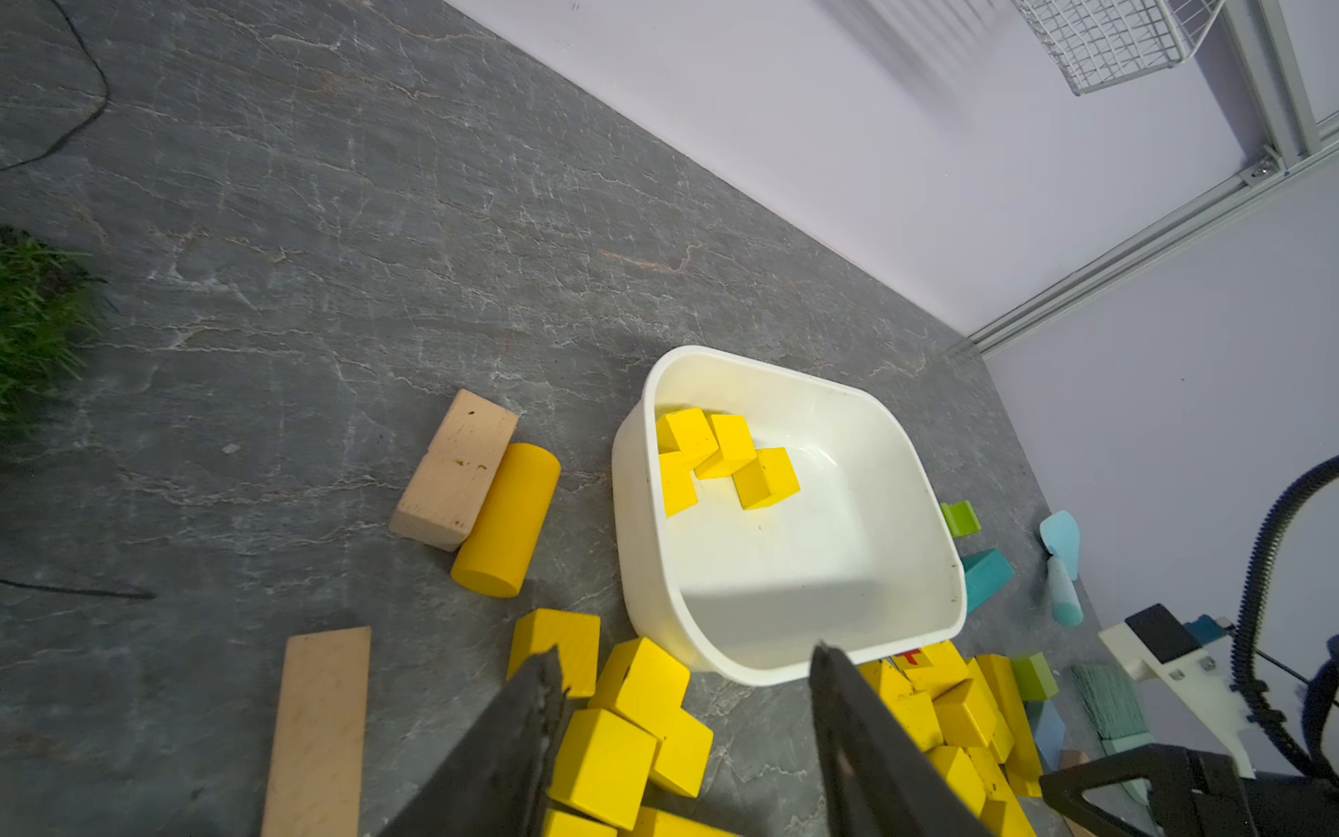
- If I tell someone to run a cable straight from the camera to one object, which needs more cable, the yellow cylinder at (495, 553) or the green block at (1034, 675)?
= the green block
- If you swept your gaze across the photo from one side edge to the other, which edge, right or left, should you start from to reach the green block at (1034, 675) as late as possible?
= left
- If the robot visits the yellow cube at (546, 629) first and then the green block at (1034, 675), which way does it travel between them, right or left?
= right
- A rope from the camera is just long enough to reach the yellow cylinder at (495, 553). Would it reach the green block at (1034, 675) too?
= no
